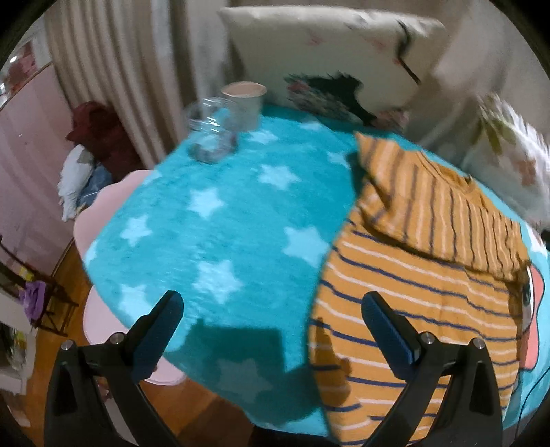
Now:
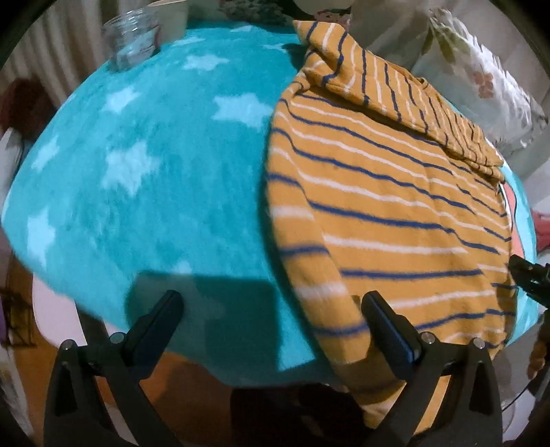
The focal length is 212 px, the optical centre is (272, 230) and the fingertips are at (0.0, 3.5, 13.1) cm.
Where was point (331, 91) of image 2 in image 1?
[378, 231]
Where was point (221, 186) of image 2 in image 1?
[283, 312]
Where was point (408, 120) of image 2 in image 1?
[439, 251]
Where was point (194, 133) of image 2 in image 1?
[269, 264]
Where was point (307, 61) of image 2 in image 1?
[363, 192]
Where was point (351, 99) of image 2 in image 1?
[392, 238]
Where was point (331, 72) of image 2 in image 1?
[381, 207]
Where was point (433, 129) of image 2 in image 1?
[462, 253]
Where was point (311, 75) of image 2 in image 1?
[363, 212]
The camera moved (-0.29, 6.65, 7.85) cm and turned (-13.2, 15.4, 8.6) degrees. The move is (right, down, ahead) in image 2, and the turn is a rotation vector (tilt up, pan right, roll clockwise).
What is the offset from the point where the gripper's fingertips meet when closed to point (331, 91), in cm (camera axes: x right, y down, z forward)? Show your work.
Match in image 1: (378, 231)
Lens distortion: too large to triangulate
Estimated depth ≈ 17.2 cm
Right of the camera ≈ 5.9 cm
Down from the camera ≈ -13.8 cm
Offset = (right, down, depth) - fingertips = (5.9, -13.8, 17.2) - (0.0, 3.5, 13.1) = (5.9, -17.3, 4.1) cm
Between the fingers? no
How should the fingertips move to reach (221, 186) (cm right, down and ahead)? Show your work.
Match in image 1: (283, 312)
Lens distortion: too large to triangulate
Estimated depth ≈ 13.6 cm
Right of the camera = (x - centre x) · depth / focal length = (221 - 272) · 13.6 / 212 = -3.3 cm
Down from the camera = (y - centre y) · depth / focal length = (186 - 230) · 13.6 / 212 = -2.8 cm
Offset = (right, down, depth) - fingertips = (-3.3, -2.8, 13.6) - (0.0, 3.5, 13.1) = (-3.3, -6.3, 0.5) cm
Between the fingers? no
